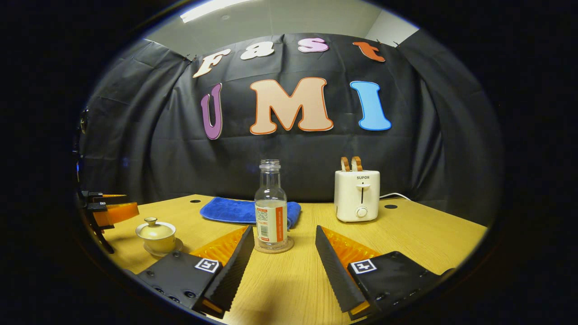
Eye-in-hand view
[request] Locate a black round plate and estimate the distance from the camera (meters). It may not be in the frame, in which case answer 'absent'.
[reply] absent
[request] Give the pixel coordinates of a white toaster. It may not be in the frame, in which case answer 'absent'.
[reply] (358, 195)
